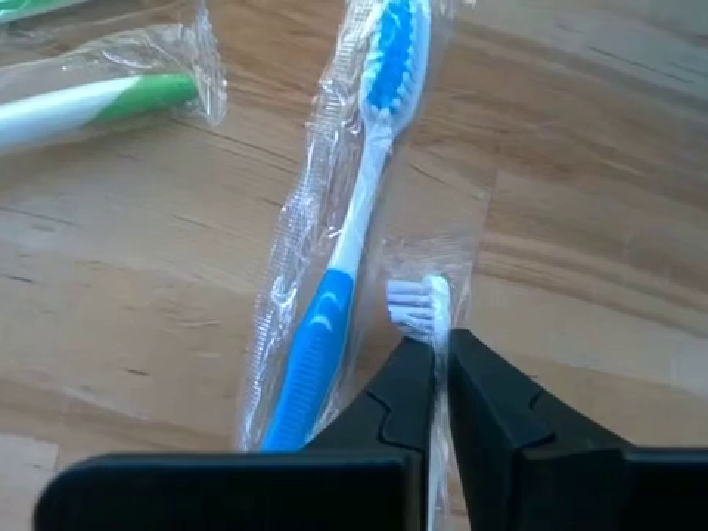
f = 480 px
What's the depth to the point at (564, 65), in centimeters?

Approx. 10.9 centimeters.

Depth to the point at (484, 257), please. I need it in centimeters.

Approx. 11.0 centimeters.

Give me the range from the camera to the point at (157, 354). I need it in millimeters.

Approx. 112 millimeters.

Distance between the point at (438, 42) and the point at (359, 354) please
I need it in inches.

Approx. 3.0 inches.

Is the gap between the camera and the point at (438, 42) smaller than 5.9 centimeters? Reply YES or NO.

NO.

